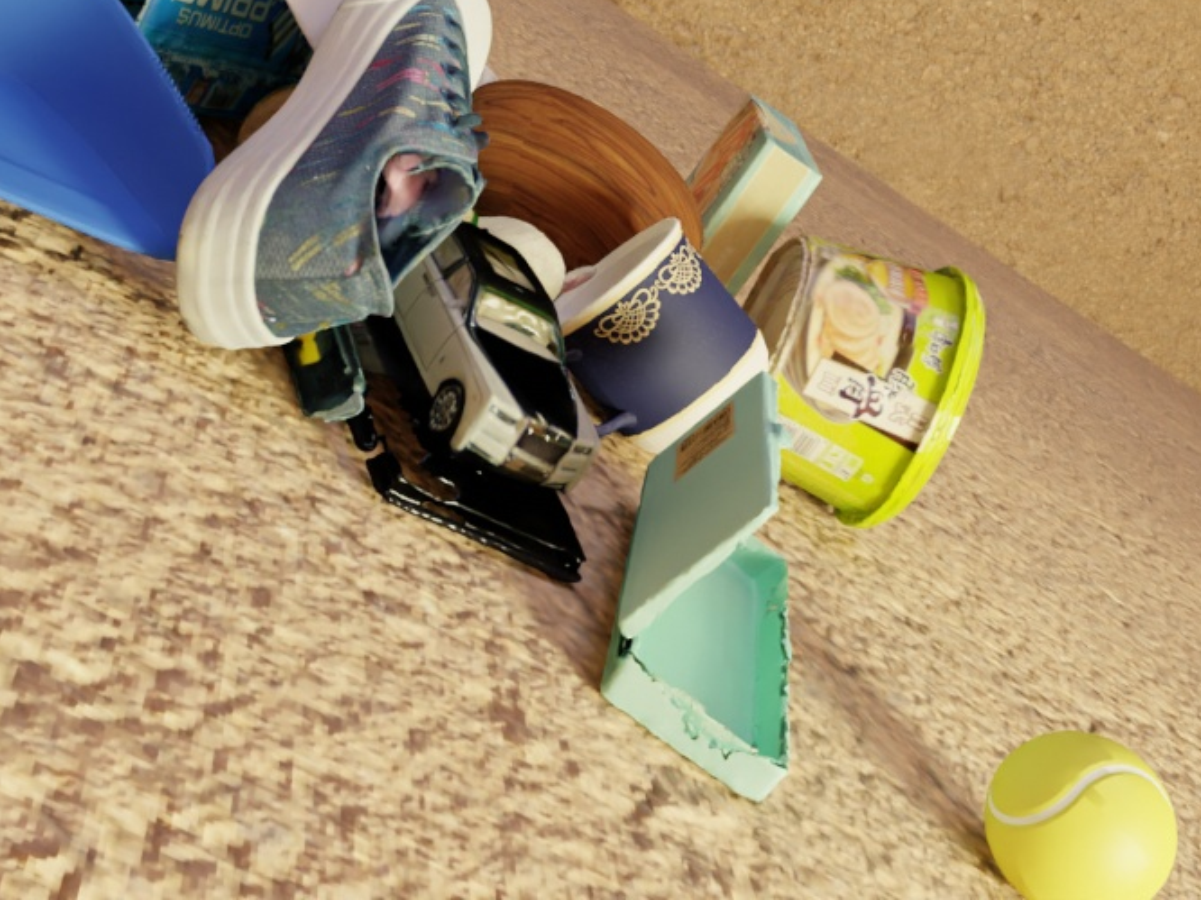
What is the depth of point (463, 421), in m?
0.609
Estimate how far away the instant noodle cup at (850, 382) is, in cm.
86.5
